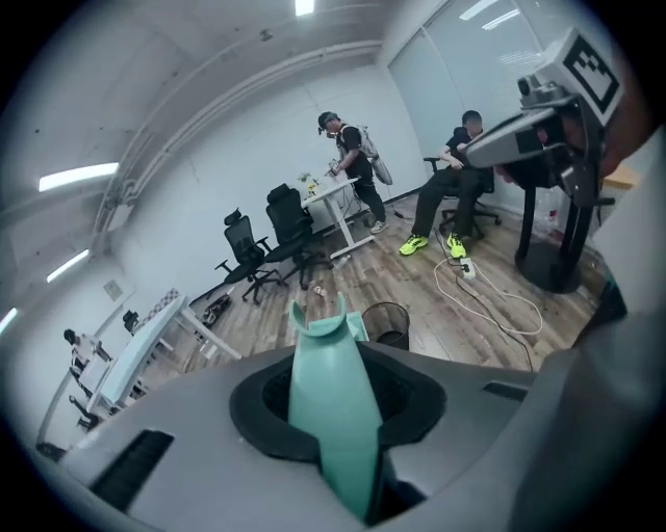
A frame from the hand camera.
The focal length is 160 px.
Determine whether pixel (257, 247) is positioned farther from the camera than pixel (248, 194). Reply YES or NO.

NO.

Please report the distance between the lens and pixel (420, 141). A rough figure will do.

2.2 metres.

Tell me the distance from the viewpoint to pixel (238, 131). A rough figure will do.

2.0 metres.

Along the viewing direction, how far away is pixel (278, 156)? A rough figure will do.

2.3 metres.

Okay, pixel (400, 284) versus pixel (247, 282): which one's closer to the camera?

Pixel (400, 284).

